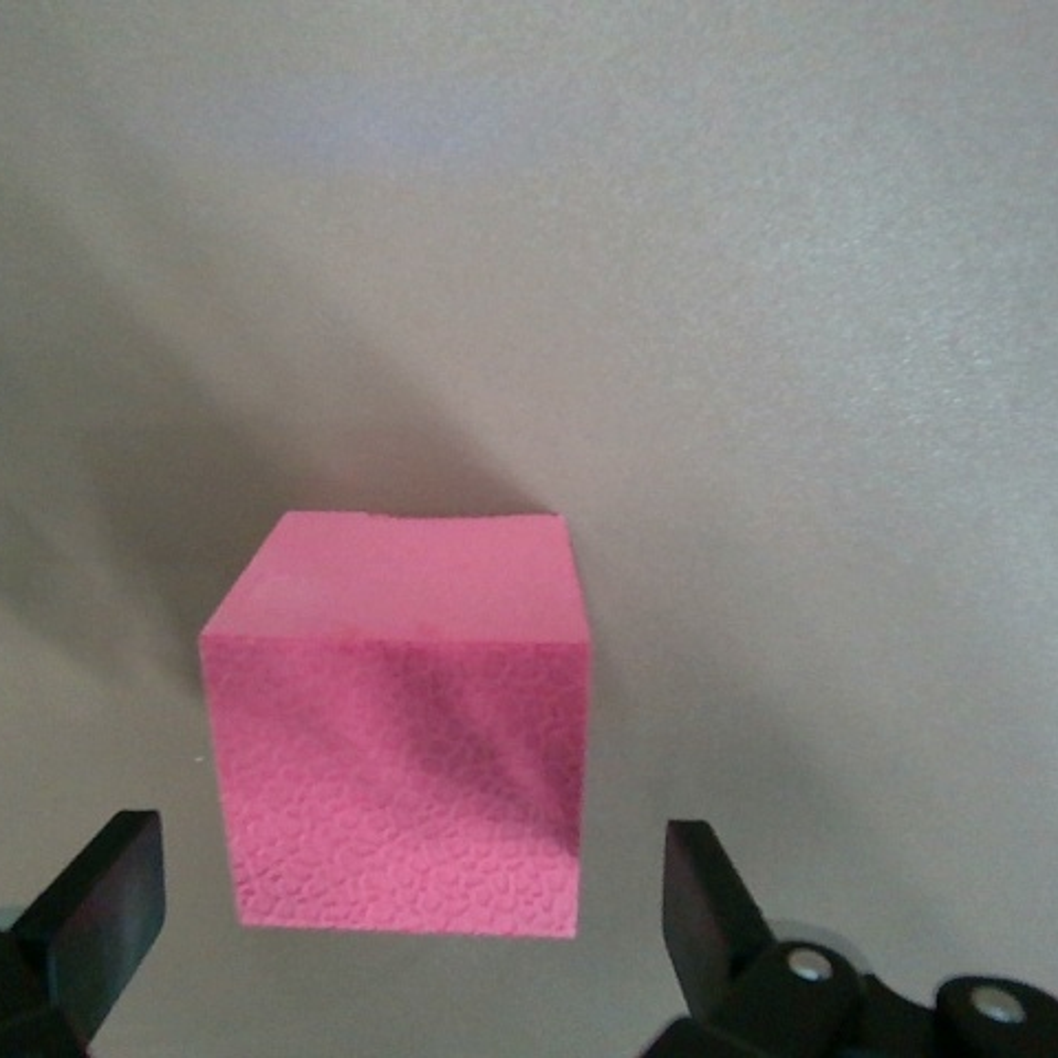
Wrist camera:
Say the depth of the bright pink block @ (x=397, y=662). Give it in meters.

Depth: 0.127 m.

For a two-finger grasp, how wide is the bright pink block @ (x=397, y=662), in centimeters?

5.7 cm or so.

